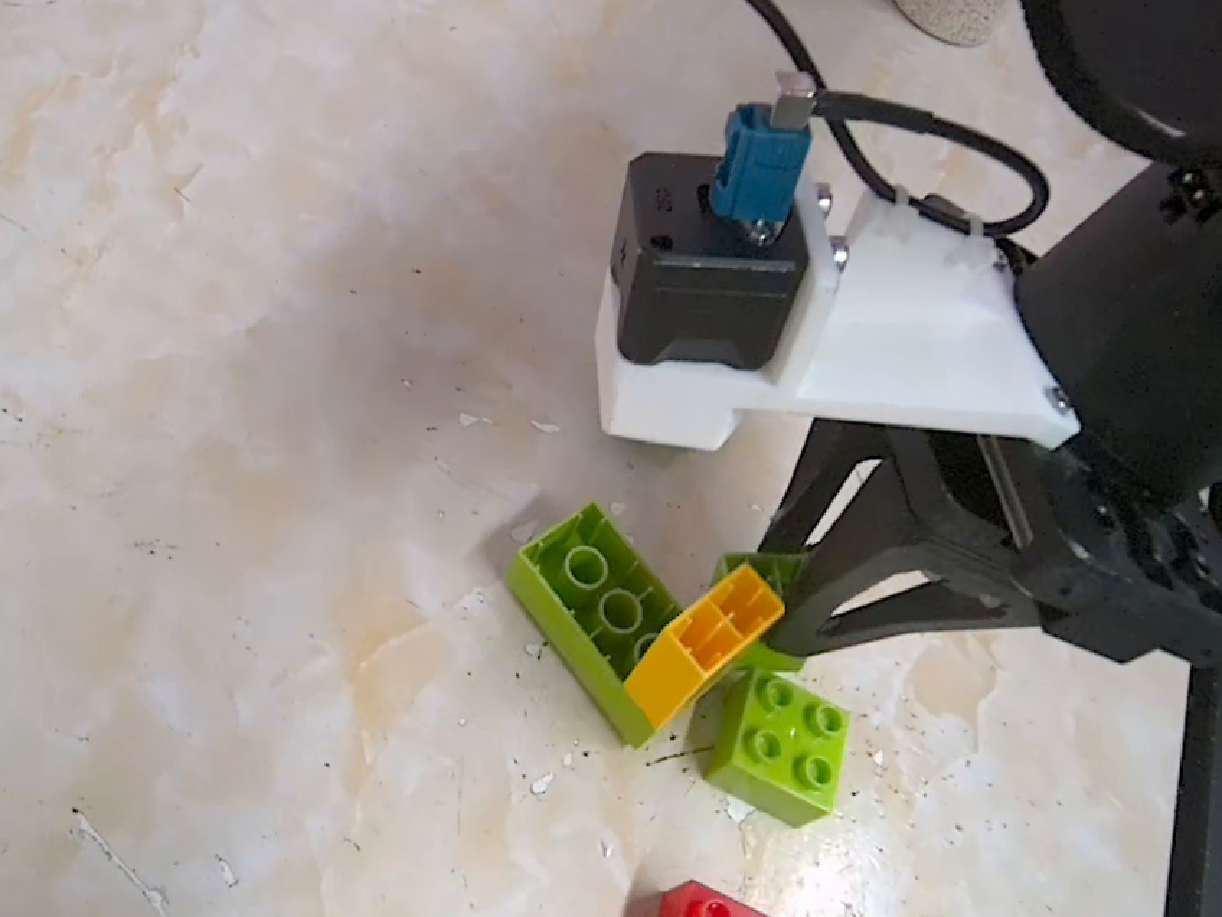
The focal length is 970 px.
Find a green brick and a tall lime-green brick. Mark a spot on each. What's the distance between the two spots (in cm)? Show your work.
Green brick: at (780, 746), depth ~ 27.8 cm
Tall lime-green brick: at (780, 565), depth ~ 27.1 cm
Offset across the image ~ 4.9 cm
Depth offset = 27.8 - 27.1 = 0.7 cm
Distance = sqrt(offset across the image**2 + depth offset**2) = sqrt(4.9**2 + 0.7**2) = 4.9 cm
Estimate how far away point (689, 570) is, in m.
0.324
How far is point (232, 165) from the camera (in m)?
0.360
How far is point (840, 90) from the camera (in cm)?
46.4
